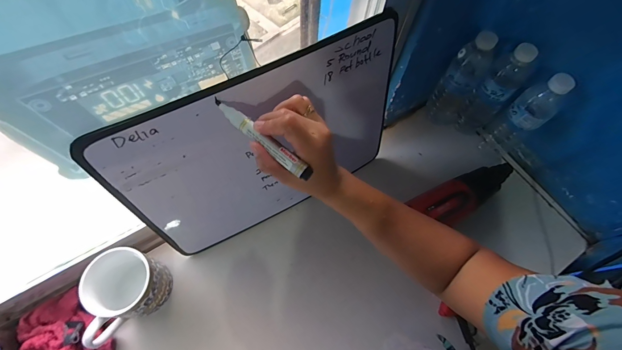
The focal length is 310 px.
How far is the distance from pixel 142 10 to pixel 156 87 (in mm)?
79

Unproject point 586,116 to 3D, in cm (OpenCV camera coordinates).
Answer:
(43.7, -9.3, 49.5)

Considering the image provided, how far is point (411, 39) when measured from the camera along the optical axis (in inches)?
18.10

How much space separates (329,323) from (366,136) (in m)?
0.32

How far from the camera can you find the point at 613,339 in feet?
0.66

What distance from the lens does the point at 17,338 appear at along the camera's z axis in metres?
0.45

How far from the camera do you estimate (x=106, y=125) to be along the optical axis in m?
0.30

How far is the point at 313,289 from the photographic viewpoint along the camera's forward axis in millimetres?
535

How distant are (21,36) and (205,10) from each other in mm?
129

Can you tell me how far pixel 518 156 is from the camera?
24.64 inches

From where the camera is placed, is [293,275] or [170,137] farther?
[293,275]

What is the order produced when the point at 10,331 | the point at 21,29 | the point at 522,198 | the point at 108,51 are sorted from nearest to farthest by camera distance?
the point at 21,29, the point at 108,51, the point at 10,331, the point at 522,198

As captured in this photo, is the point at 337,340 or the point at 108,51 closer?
the point at 108,51

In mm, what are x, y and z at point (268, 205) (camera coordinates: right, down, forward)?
(-72, 51, 526)

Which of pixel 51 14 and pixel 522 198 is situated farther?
pixel 522 198

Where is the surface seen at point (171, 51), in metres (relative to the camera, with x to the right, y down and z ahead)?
(-0.126, -0.111, 0.282)

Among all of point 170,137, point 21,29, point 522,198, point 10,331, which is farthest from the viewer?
point 522,198

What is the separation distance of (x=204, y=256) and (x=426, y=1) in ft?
1.64

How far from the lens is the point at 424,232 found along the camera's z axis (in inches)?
14.80

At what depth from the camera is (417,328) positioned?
504 mm

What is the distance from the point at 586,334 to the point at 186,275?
49.2 cm

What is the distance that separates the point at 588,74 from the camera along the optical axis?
455 millimetres

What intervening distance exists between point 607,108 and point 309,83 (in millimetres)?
451
